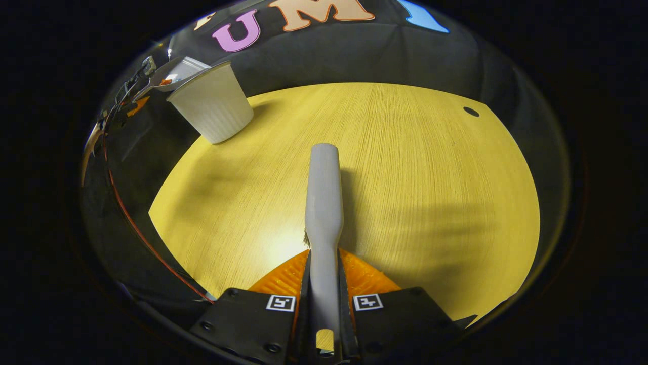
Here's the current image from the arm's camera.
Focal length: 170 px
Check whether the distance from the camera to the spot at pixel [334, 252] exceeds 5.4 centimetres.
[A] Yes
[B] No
[A] Yes

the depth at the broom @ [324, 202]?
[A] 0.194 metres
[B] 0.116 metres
[B] 0.116 metres

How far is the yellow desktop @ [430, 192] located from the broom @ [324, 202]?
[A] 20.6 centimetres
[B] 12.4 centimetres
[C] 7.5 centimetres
[B] 12.4 centimetres

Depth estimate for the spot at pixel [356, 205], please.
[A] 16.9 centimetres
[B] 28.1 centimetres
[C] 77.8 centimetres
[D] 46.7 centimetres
[A] 16.9 centimetres

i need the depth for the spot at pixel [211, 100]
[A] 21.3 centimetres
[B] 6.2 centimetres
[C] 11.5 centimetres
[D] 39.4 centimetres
[A] 21.3 centimetres

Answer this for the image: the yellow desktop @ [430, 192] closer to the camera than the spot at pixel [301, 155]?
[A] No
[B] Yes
[B] Yes

